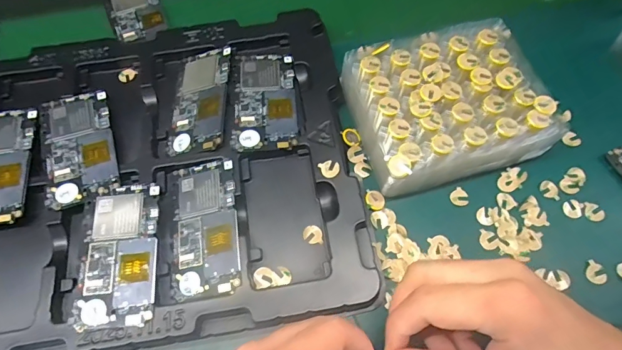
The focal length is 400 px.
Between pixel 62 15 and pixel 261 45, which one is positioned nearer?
pixel 261 45

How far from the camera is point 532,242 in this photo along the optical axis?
1.229 feet

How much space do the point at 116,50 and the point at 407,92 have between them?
0.326 m

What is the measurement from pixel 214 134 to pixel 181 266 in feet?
0.421

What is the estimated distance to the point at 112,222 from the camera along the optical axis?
361mm

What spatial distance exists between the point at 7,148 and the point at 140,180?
14.0cm

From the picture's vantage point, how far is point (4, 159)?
0.389 m

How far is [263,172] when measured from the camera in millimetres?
399

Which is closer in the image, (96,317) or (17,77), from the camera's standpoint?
(96,317)

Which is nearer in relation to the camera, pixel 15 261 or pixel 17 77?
pixel 15 261

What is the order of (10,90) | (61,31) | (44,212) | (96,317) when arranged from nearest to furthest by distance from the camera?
(96,317)
(44,212)
(10,90)
(61,31)

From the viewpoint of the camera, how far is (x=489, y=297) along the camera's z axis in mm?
210

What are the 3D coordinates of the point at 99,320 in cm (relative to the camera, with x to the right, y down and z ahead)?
(-17.2, 11.8, 32.7)

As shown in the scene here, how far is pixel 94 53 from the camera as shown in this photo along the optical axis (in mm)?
449

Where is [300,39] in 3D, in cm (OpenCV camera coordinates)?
(-1.1, -15.1, 44.7)

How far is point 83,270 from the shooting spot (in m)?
0.345

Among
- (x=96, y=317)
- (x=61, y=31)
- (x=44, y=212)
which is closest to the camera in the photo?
(x=96, y=317)

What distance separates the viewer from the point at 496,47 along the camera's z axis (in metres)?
0.403

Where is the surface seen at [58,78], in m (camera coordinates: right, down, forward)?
(-0.273, -0.105, 0.434)

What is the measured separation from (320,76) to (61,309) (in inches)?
12.70

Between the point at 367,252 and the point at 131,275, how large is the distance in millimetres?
205

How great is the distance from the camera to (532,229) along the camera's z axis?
380 millimetres

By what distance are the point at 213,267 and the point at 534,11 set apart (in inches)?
23.86
